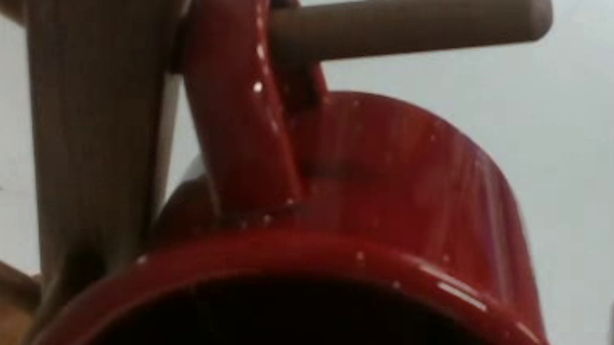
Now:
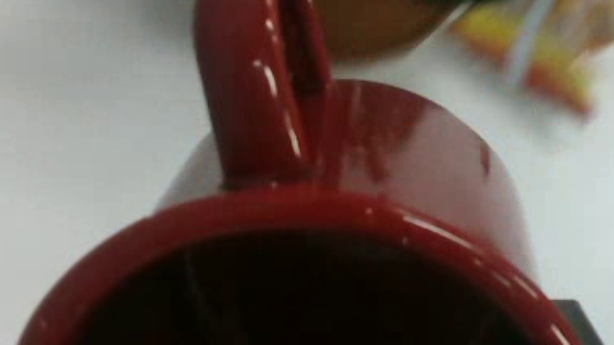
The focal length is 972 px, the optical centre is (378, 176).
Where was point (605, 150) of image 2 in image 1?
out of view
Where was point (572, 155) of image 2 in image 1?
out of view
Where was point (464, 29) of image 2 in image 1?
out of view
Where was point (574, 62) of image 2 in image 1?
out of view
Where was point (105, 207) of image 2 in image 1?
out of view
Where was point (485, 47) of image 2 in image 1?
out of view
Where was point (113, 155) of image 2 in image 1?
out of view
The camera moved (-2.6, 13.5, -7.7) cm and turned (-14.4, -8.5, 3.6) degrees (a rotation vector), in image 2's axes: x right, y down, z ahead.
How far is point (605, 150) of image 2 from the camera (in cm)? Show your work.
In image 1: out of view, so can't triangulate
Depth by eye ≈ 47.3 cm
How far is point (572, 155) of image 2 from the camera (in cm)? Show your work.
In image 1: out of view, so can't triangulate
Depth by eye ≈ 47.1 cm
